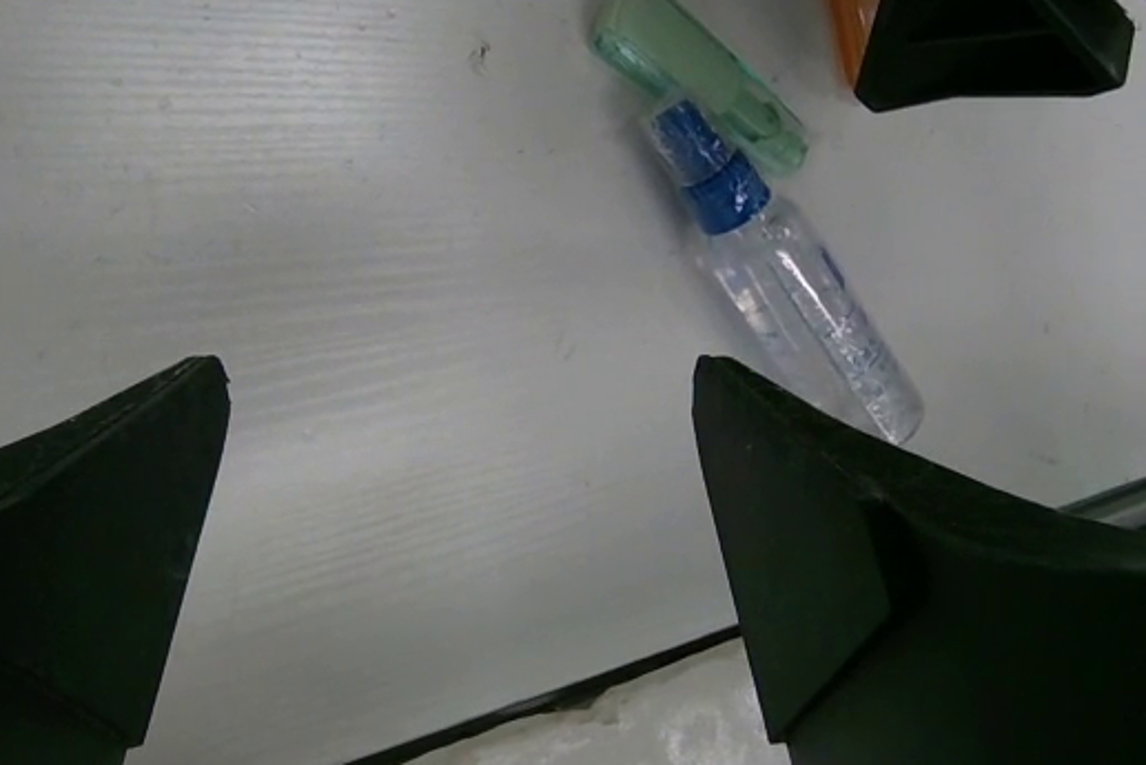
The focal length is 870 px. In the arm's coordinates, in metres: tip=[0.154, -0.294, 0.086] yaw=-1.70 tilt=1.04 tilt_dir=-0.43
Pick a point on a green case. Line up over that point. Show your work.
Green case: at (699, 69)
Where the gripper would land: (326, 367)
Gap right in the image ≈ 0.109 m
Gap up in the image ≈ 0.087 m
Image right, in the arm's axes = (cos(yaw), sin(yaw)) = (cos(-1.70), sin(-1.70)) = (-0.129, -0.992)
Image up, in the arm's axes = (-sin(yaw), cos(yaw)) = (0.992, -0.129)
Move = gap right * image right + gap up * image up = 0.109 * (-0.129, -0.992) + 0.087 * (0.992, -0.129) = (0.072, -0.119) m
Goal = tip + move = (0.154, -0.294) + (0.072, -0.119) = (0.226, -0.413) m
Length of the move = sqrt(0.072^2 + (-0.119)^2) = 0.139 m
Lined up to begin with (within 0.02 m)? 0.139 >= 0.02, so no
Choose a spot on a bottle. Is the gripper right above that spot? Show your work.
Bottle: at (783, 269)
Where the gripper would land: (326, 367)
Gap right in the image ≈ 0.128 m
Gap up in the image ≈ 0.027 m
Image right, in the arm's axes = (cos(yaw), sin(yaw)) = (cos(-1.70), sin(-1.70)) = (-0.129, -0.992)
Image up, in the arm's axes = (-sin(yaw), cos(yaw)) = (0.992, -0.129)
Move = gap right * image right + gap up * image up = 0.128 * (-0.129, -0.992) + 0.027 * (0.992, -0.129) = (0.010, -0.130) m
Goal = tip + move = (0.154, -0.294) + (0.010, -0.130) = (0.164, -0.424) m
Length of the move = sqrt(0.010^2 + (-0.130)^2) = 0.130 m
Lined up (within 0.02 m)? 0.130 >= 0.02, so no
